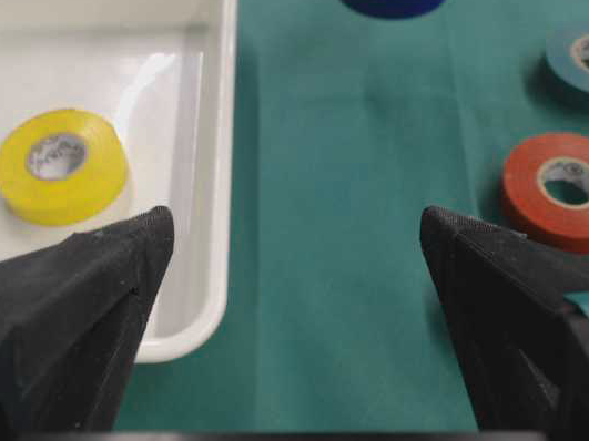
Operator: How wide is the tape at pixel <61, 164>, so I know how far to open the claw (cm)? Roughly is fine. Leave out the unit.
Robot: 7
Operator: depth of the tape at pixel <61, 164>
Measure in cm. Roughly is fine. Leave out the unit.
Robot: 42
